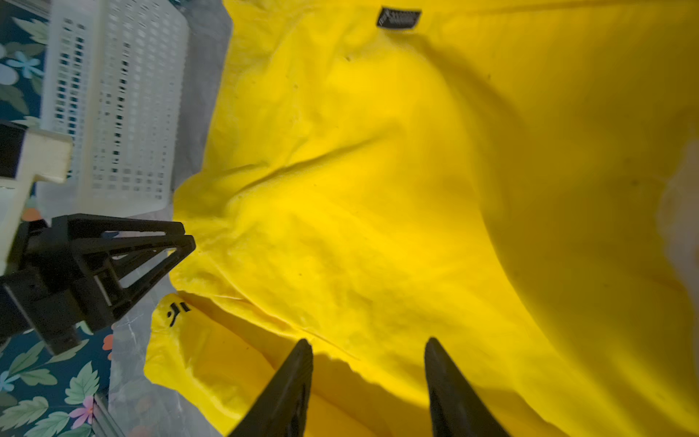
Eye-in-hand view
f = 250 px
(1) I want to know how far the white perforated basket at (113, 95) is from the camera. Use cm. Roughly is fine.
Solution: 30 cm.
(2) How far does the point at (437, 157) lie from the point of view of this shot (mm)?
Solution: 170 mm.
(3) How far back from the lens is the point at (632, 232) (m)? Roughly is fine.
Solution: 0.12 m.
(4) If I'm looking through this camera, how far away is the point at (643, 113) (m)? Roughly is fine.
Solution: 0.12 m.
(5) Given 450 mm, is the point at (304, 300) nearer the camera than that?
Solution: Yep.
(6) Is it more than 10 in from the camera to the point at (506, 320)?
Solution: Nope.
